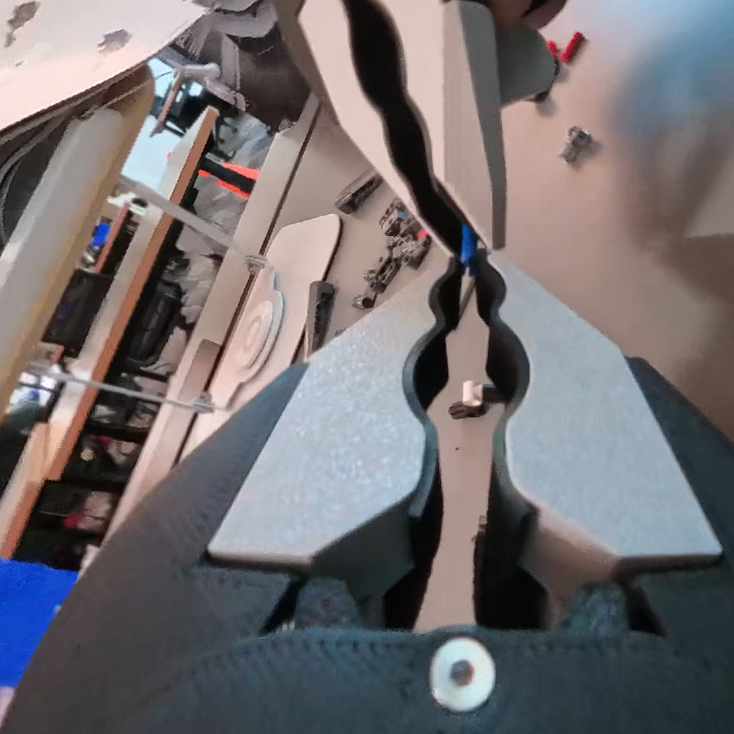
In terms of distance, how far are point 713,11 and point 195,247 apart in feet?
13.818

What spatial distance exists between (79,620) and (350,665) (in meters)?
0.032

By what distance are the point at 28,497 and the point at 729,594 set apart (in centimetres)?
196.9

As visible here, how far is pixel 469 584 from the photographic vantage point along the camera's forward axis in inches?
7.84

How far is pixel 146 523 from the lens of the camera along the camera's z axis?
77 millimetres

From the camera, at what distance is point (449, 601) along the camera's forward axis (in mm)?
207

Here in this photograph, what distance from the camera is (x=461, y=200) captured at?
13.9 cm

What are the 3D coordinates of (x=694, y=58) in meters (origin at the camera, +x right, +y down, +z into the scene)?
(0.128, -0.119, 0.169)

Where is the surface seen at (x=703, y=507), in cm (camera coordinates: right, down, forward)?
(4.5, 1.9, 6.3)

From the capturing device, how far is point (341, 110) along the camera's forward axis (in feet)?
0.549

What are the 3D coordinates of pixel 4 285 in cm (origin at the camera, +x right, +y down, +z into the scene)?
(-20.4, -5.2, 35.5)

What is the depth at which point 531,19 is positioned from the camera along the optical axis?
173 millimetres

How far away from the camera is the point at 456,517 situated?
0.216 meters

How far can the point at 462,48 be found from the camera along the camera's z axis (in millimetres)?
123

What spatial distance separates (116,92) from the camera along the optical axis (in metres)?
0.392
